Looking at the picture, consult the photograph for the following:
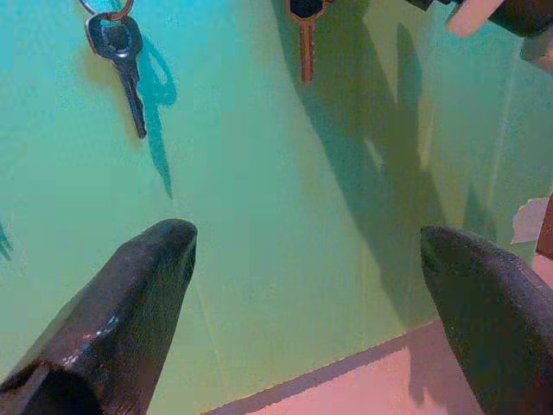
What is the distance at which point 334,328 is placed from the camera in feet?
0.955

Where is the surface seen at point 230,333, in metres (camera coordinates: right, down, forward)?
(-0.035, 0.091, 0.252)

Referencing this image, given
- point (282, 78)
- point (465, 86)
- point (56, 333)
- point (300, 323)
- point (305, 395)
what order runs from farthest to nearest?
point (305, 395), point (300, 323), point (465, 86), point (282, 78), point (56, 333)

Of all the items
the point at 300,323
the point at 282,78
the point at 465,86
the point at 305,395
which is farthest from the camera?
the point at 305,395

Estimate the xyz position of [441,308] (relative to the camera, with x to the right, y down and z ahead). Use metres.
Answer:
(0.042, 0.026, 0.090)

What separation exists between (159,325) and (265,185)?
147 mm

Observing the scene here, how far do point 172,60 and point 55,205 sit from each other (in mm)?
94

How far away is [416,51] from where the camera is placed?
0.700 feet

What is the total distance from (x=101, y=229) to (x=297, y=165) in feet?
0.386

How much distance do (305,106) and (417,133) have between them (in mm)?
87

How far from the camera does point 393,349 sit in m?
0.343

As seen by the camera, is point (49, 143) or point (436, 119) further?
point (436, 119)

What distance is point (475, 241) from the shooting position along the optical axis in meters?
0.081

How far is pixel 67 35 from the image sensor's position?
153 mm

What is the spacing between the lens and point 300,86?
197 mm

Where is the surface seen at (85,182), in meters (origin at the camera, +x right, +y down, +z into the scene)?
(-0.099, -0.012, 0.179)

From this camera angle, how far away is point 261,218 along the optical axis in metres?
0.223

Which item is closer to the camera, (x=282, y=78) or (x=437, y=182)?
(x=282, y=78)

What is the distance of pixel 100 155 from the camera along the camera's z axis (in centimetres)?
17.6

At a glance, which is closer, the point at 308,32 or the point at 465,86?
the point at 308,32

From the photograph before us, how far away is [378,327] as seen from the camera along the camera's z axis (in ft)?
1.023

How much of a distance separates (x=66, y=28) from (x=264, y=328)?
217 millimetres

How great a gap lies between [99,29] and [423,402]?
47.8 centimetres
